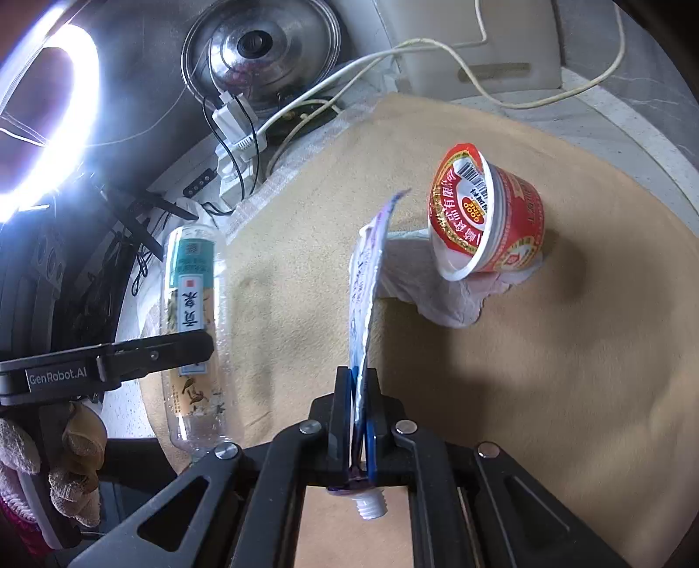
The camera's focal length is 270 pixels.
Query: quick q: the flattened toothpaste tube seen at [362, 298] under 5.6 centimetres from the cam?
Result: no
Query: Please determine how far apart the spot at [331, 289] and the flattened toothpaste tube seen at [362, 298] are. Roughly is fine. Say it as you would aloud.
Result: eight centimetres
Query: How far apart are the spot at [420, 256] and the spot at [415, 123] in real space, point to point? Roughly is fine. Say it as you would aloud.
Result: nineteen centimetres
